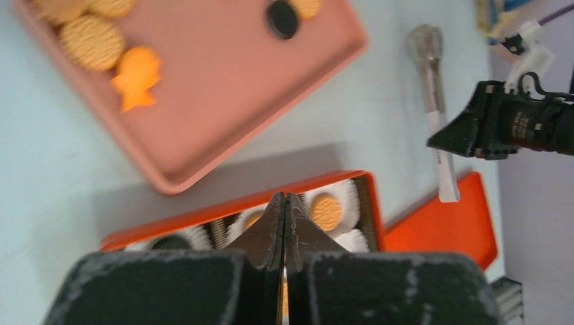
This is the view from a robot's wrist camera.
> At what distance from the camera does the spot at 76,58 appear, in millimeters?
257mm
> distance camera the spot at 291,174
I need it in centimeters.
39.1cm
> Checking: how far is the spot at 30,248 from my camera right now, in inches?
10.2in
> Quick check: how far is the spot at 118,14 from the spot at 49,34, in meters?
0.059m
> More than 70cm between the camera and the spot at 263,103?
No
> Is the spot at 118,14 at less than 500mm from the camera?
Yes
